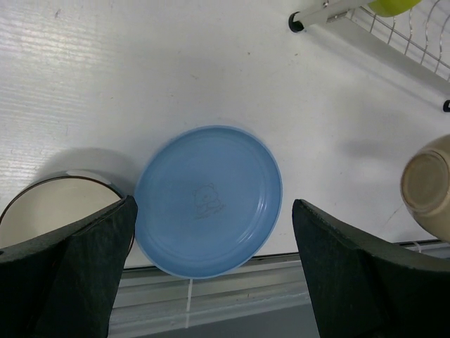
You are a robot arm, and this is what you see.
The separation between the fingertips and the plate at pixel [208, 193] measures 0.213 metres.
